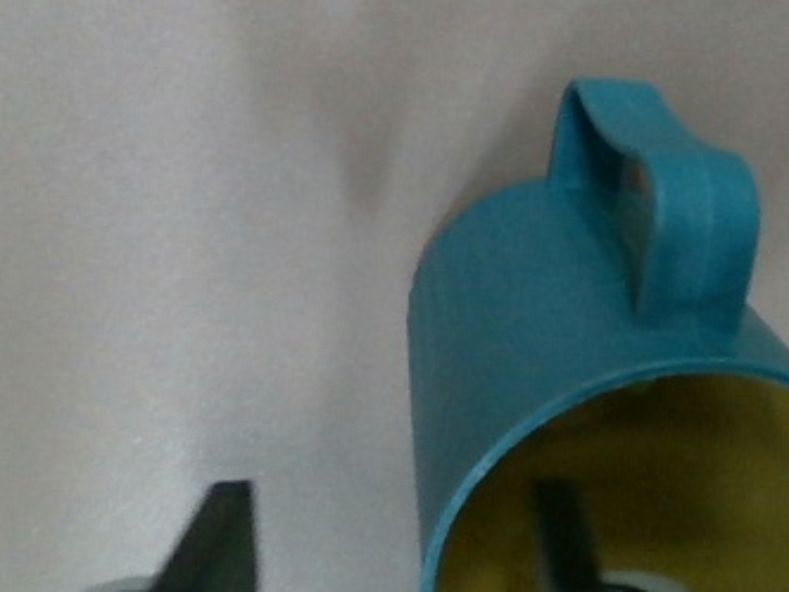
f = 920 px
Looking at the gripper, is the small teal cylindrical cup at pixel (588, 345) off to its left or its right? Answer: Right, that's it.
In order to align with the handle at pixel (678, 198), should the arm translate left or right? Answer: The answer is right.
